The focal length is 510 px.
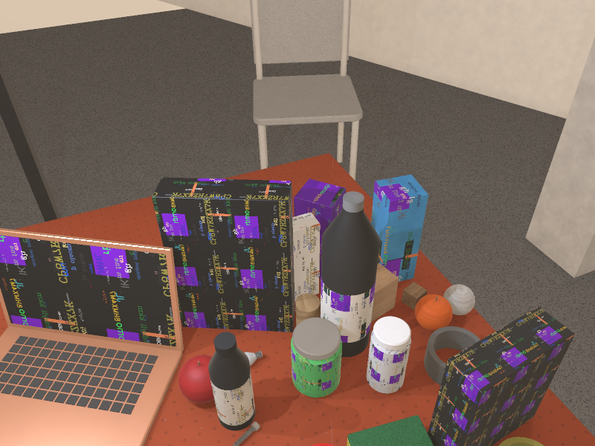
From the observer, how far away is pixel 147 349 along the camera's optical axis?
89.5 cm

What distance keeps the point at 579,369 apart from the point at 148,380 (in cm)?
140.4

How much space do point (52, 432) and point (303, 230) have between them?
503 millimetres

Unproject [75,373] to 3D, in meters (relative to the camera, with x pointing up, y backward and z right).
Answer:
(-0.252, -0.860, -0.372)

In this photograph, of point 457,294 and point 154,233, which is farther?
point 154,233

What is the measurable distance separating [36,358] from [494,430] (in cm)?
74.8

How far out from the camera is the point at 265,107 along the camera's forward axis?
2093 mm

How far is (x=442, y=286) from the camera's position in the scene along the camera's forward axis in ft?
3.345

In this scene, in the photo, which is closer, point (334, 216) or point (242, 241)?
point (242, 241)

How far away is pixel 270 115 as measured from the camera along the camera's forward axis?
80.15 inches

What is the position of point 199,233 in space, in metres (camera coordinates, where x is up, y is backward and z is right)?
(-0.016, -0.800, -0.153)

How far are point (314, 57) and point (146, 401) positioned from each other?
1.809 m

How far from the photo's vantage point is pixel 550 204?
1959 mm

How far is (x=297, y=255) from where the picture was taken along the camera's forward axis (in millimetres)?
921

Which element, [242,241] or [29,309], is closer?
[242,241]

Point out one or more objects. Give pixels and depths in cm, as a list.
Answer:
- laptop [85,339]: 91.5 cm
- ball [460,299]: 92.6 cm
- jar [316,357]: 76.3 cm
- block [413,294]: 96.0 cm

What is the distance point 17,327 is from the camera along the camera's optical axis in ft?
3.080

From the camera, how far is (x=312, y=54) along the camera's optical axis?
2267 mm
